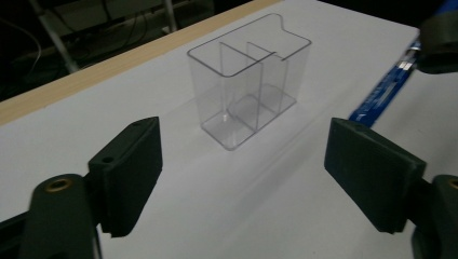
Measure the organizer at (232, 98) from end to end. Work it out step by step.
True span ≈ 13.3 cm
Opposite edges: (197, 106), (306, 56)
Apparent span = √((306 - 197)² + (106 - 56)²) = 120 px
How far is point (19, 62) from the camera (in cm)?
149.4
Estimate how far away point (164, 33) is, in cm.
177.2
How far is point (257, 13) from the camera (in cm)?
51.8
